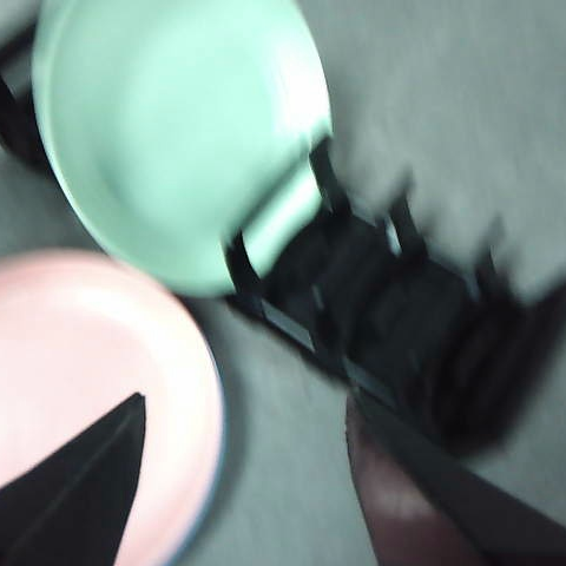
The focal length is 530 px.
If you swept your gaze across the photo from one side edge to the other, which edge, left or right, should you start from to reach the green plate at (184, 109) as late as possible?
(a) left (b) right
(b) right

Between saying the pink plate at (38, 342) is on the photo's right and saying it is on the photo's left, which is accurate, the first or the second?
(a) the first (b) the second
(b) the second

